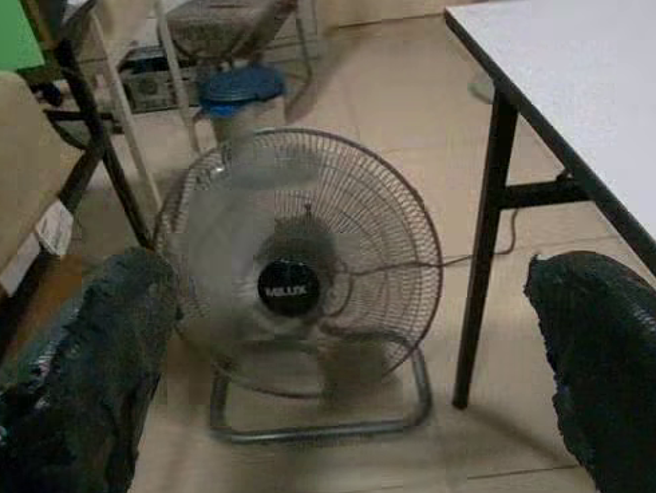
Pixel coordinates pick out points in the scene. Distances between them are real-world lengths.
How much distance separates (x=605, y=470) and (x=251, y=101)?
1.387 m

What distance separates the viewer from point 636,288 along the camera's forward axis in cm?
7.7

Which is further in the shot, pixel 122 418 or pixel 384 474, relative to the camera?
pixel 384 474

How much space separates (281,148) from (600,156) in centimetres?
50.3

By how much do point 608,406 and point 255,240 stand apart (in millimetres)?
735

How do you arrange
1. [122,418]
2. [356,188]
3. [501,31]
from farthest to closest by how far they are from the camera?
1. [356,188]
2. [501,31]
3. [122,418]

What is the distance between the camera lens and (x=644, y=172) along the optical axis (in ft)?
1.053

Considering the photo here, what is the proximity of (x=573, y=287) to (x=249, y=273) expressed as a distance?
734 mm

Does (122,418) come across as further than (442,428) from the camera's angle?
No

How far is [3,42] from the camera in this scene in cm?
55.9

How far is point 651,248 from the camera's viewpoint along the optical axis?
0.274 metres

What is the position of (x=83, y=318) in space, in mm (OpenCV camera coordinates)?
(-32, 10, 72)

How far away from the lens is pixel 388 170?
75.8 centimetres

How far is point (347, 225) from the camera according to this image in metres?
0.804

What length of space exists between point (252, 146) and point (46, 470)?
740mm

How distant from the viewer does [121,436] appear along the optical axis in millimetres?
72

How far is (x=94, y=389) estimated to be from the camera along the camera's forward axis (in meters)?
0.066

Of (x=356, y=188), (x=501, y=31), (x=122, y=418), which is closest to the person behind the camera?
(x=122, y=418)

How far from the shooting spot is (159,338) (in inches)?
3.52

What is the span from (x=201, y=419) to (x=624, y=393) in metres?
1.020

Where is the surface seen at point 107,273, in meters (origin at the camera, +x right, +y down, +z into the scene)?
(-0.034, 0.004, 0.084)

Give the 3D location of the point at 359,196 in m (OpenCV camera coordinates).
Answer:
(0.045, -0.072, 0.785)

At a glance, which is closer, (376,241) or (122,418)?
(122,418)
